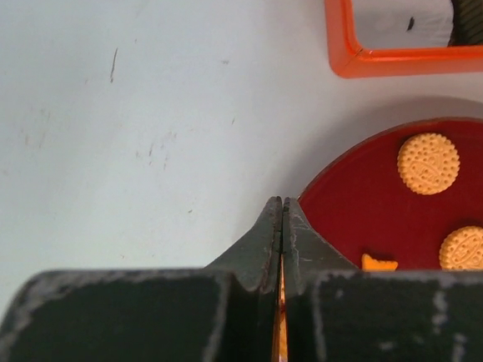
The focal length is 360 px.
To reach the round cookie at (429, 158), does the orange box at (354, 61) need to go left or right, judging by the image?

right

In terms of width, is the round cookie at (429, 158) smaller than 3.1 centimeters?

no

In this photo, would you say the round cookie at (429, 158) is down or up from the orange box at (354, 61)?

down

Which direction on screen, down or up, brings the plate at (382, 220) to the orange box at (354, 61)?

up

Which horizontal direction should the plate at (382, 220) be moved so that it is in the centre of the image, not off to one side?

left

